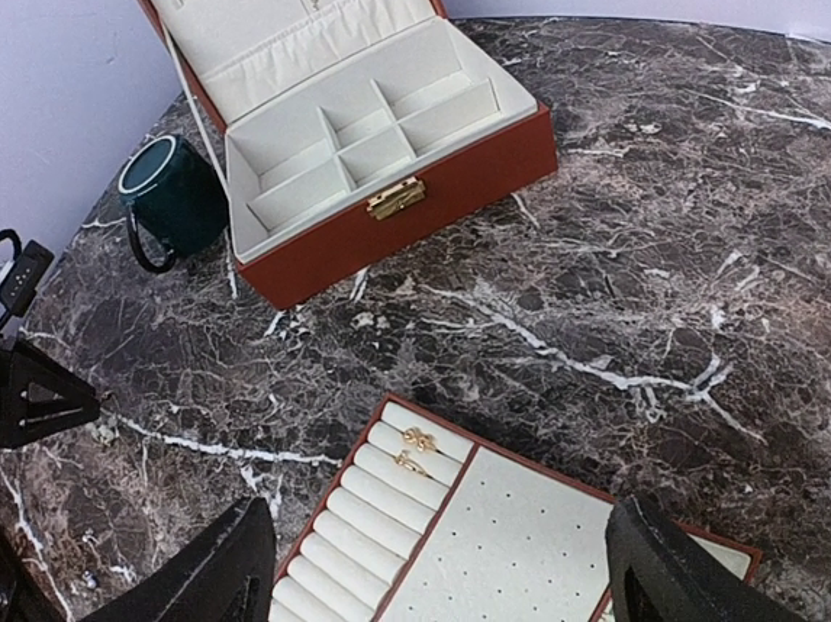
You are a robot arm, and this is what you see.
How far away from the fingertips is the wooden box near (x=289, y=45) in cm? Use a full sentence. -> The straight-line distance between the gripper tips and the wooden box near (x=289, y=45) is 41.8 cm.
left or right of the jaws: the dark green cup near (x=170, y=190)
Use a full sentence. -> From the hand's current position, the dark green cup near (x=170, y=190) is to the left.
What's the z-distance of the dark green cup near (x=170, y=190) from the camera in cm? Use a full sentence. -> From where the picture was taken, the dark green cup near (x=170, y=190) is about 37.5 cm away.
